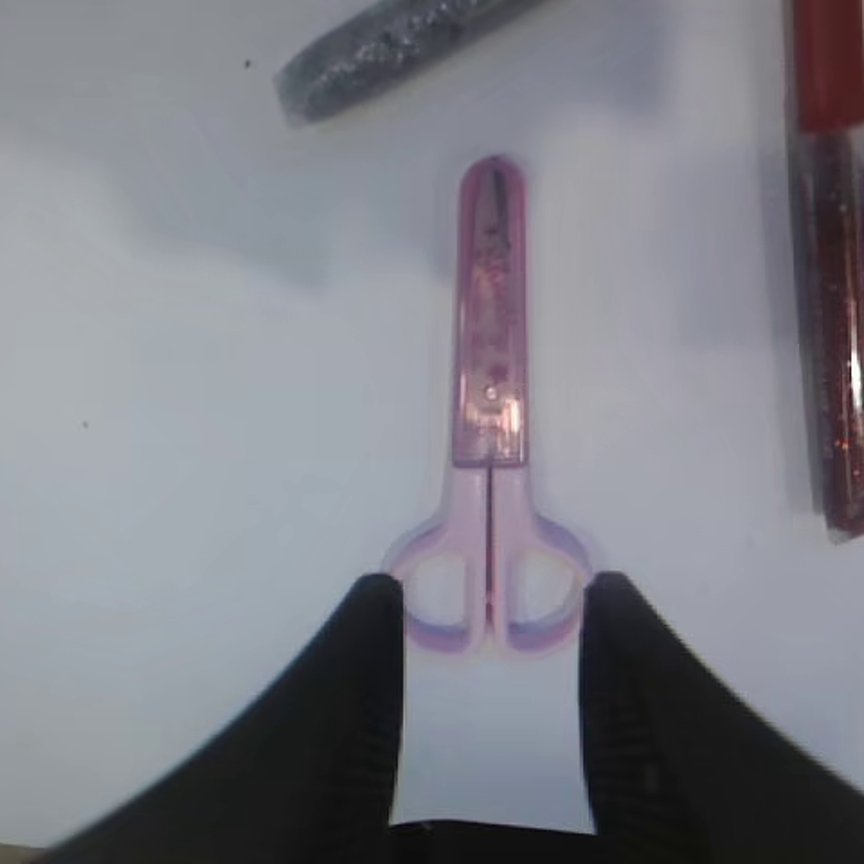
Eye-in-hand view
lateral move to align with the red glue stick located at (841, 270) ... right 3 in
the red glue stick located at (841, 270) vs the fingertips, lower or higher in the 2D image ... higher
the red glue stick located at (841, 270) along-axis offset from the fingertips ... 3 in
